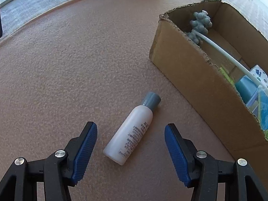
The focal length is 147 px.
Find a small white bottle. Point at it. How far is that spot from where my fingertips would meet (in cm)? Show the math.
Where the fingertips would meet: at (130, 124), depth ~ 13.1 cm
Small white bottle: at (131, 133), depth ~ 11.7 cm
Ahead = object depth - fingertip depth = 11.7 - 13.1 = -1.4 cm
Right of the fingertips ~ 0.1 cm
Down from the fingertips ~ 0.5 cm
Total distance = sqrt(ahead**2 + right**2 + down**2) = sqrt((-1.4)**2 + 0.1**2 + 0.5**2) = 1.5 cm
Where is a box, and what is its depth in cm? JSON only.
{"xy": [199, 66], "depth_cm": 11.3}
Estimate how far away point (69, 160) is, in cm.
7.0
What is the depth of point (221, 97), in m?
0.108
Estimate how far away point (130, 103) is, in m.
0.148
